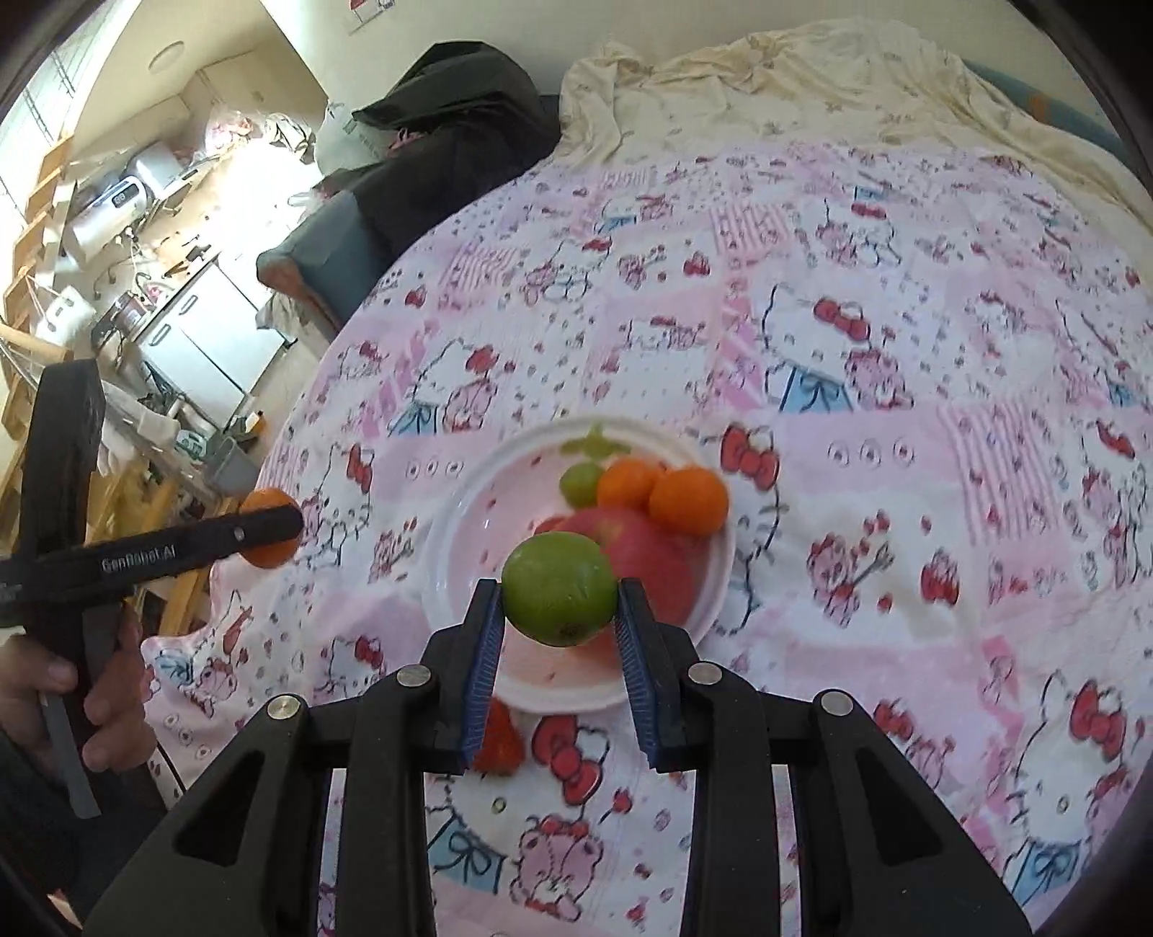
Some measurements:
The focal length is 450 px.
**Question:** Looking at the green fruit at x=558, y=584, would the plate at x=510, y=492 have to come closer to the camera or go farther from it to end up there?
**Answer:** closer

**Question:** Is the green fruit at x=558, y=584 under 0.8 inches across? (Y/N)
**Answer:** N

